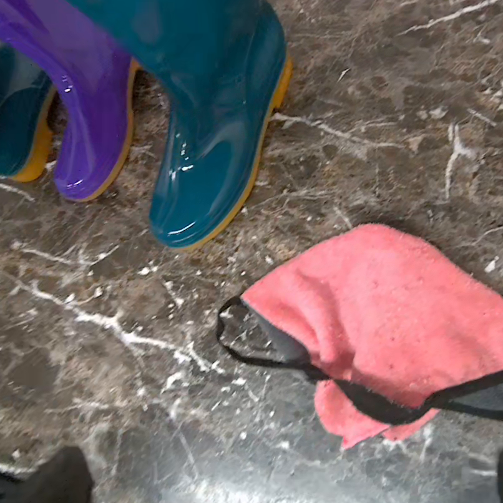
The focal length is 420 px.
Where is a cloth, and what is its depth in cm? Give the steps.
Pixel: (409, 341)
Edge pixels: (325, 428), (458, 268)
Apparent span = √((458 - 325)² + (428 - 268)²) = 208 px
True span ≈ 16.5 cm
Distance from the camera = focal length · true span / apparent span = 420 · 16.5 / 208 = 33.3 cm
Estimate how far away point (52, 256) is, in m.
0.511
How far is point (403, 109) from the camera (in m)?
0.423
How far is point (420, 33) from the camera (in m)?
0.439
